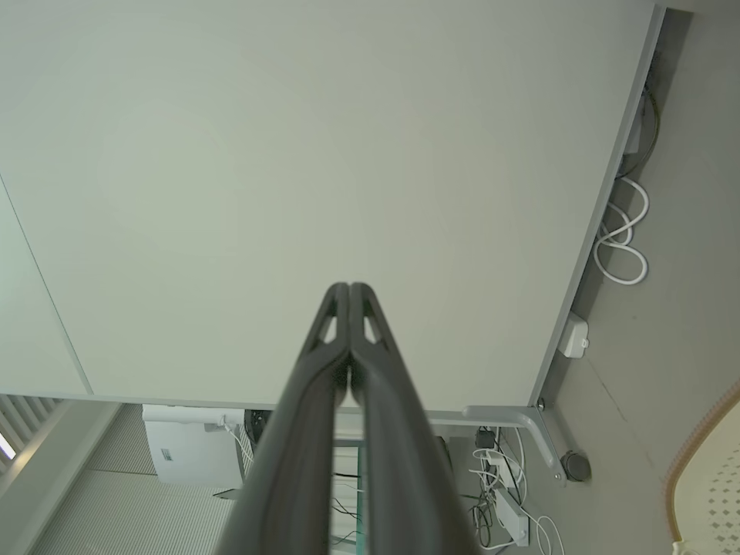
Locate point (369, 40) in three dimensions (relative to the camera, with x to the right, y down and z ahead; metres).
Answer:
(-0.001, -0.372, 0.580)

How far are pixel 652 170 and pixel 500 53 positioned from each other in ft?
1.164

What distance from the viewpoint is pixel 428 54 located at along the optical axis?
23.26 inches

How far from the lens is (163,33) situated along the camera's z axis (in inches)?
22.19

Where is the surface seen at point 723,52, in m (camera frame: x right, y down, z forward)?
(0.515, -0.328, 0.530)

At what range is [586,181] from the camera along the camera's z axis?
0.700 m

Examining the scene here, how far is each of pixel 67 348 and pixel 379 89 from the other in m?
0.946

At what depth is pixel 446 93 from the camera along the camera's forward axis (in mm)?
621

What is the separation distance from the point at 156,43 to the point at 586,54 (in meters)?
0.687

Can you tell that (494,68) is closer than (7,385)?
Yes

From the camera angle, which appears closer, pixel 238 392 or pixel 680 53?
pixel 680 53

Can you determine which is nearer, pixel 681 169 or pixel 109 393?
pixel 681 169

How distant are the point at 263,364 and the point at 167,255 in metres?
0.345

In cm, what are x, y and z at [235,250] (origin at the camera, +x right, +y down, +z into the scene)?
(-27.7, -5.6, 75.9)

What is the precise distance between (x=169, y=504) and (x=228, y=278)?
6.912 ft

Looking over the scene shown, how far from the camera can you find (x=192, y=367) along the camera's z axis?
924mm

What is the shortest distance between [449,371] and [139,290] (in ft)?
2.455

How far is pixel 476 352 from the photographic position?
909mm

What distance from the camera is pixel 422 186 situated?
701 millimetres

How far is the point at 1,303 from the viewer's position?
808 millimetres

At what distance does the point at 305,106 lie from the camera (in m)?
0.626
